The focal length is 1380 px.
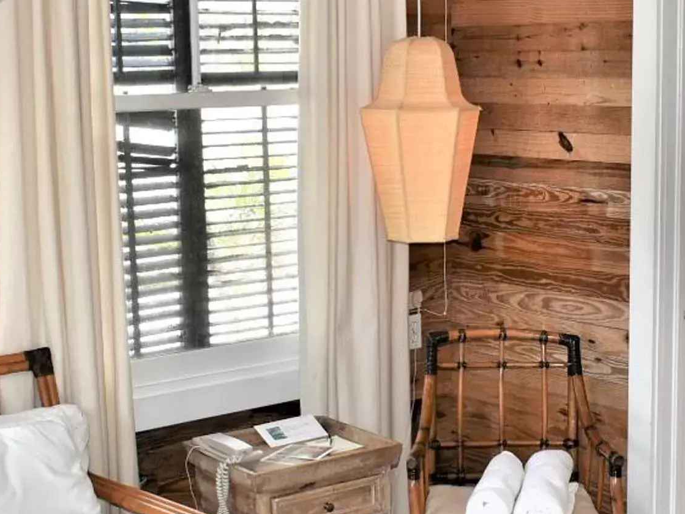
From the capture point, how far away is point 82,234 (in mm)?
3511

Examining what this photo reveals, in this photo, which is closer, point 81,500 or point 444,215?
point 81,500

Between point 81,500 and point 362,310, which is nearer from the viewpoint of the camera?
point 81,500

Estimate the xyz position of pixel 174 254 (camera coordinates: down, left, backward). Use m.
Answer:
(-0.01, 0.47, -3.92)

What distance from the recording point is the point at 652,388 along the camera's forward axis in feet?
12.3

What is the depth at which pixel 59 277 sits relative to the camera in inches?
138

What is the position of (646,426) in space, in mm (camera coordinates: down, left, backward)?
(471, -844, -3790)

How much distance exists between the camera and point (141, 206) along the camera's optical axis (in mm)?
3838

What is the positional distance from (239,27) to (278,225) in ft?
1.92

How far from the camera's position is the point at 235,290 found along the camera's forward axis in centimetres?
406

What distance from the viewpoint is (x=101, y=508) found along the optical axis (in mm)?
3498

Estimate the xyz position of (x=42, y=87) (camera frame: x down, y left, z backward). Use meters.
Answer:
(-0.41, 0.73, -3.42)

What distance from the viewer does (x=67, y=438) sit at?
327 cm

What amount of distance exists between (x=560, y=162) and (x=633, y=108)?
1.13 feet

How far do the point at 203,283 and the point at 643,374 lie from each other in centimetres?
127

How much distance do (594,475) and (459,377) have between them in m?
0.49

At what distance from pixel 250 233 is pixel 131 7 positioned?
0.73m

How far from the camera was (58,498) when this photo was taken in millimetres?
3156

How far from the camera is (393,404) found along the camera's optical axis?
13.8 ft

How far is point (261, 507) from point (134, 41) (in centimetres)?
132

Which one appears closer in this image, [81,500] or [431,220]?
[81,500]
